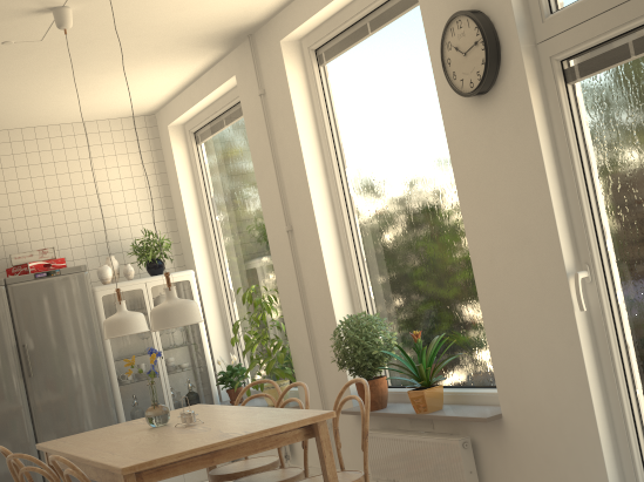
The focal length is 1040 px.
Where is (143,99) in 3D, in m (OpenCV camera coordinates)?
(-1.32, -1.06, 7.89)

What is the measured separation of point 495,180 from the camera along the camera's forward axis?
4511 mm

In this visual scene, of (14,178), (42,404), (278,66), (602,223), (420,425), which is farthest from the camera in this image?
(14,178)

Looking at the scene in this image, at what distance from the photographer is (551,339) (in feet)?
14.2

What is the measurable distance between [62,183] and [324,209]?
9.23 ft

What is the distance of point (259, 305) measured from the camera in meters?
7.69

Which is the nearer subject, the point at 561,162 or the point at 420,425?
the point at 561,162

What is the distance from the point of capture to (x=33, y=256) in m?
7.62

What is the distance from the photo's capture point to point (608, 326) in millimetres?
4128

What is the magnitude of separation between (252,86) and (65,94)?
142 cm

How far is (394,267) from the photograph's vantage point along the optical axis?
228 inches

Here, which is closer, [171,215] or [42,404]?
[42,404]

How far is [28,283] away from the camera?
748 cm

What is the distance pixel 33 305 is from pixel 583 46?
4.77 meters

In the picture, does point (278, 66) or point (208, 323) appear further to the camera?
point (208, 323)

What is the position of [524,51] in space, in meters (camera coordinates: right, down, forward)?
(0.83, -0.78, 4.22)

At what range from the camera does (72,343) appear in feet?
24.8

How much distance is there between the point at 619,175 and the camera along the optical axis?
397cm

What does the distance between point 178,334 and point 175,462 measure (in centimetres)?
387

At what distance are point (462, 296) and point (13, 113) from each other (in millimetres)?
3892

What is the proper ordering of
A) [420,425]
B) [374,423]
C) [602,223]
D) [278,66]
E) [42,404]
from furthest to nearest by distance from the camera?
[42,404] → [278,66] → [374,423] → [420,425] → [602,223]

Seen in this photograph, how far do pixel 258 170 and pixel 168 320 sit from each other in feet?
8.43

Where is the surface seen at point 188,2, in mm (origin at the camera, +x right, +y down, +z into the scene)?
(-711, -1274, 5659)
